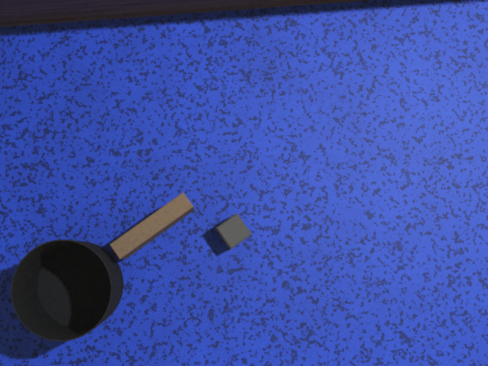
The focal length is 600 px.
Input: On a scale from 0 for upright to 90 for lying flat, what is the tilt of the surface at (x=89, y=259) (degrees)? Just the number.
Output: 90
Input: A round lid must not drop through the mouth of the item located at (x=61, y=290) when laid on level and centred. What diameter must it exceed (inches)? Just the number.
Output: 3
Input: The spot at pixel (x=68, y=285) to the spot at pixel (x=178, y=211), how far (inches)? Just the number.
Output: 6
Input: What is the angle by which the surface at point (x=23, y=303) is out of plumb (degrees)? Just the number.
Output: 0
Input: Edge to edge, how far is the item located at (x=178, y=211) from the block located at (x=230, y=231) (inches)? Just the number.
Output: 1
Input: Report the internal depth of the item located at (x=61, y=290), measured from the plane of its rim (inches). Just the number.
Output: 3
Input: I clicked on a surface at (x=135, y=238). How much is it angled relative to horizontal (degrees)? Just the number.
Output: 0
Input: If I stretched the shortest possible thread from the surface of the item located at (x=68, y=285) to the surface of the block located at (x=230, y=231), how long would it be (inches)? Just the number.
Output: 4
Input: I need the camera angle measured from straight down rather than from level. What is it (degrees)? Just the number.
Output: 8
